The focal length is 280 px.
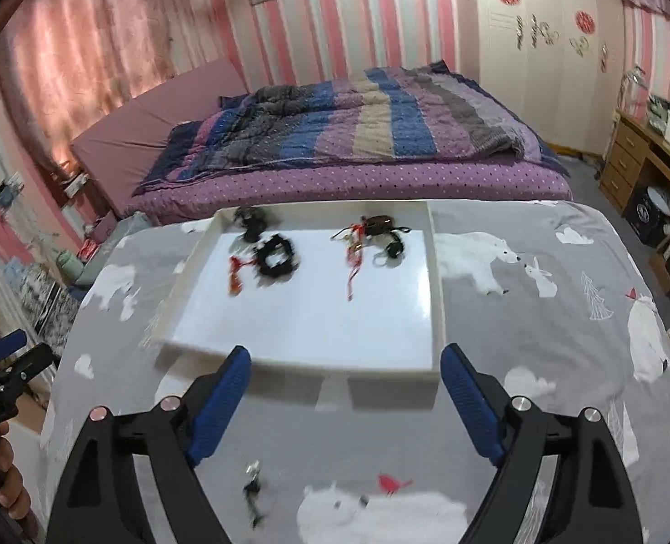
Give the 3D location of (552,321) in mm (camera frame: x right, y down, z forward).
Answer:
(252, 58, 249)

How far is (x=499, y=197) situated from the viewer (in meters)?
0.900

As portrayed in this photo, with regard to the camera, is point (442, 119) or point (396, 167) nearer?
point (396, 167)

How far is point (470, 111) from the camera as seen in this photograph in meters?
1.151

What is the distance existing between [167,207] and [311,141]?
0.765m

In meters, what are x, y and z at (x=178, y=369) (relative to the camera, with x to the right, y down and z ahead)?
(-0.193, 0.120, 0.290)

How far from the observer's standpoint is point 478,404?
2.94 inches

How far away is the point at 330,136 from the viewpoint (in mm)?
1115

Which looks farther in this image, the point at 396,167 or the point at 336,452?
the point at 396,167

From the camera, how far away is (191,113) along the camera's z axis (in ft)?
5.579

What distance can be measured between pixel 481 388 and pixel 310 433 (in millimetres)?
203

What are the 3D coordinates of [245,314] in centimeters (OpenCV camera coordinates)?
(-11.0, 5.2, 32.9)

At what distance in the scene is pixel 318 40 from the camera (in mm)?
1980

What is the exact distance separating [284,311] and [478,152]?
970 millimetres

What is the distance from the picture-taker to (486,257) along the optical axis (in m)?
0.324

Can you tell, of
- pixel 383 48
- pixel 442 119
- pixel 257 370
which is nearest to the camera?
pixel 257 370

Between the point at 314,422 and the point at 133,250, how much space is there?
0.493 metres

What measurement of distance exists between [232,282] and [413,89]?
1.842 meters

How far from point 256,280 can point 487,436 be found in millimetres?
335

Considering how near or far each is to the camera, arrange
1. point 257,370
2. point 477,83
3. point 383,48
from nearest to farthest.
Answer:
point 257,370 → point 477,83 → point 383,48

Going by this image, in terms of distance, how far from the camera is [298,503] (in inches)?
7.31

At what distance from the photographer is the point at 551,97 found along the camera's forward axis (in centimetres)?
147.7

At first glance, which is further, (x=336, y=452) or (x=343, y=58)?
(x=343, y=58)
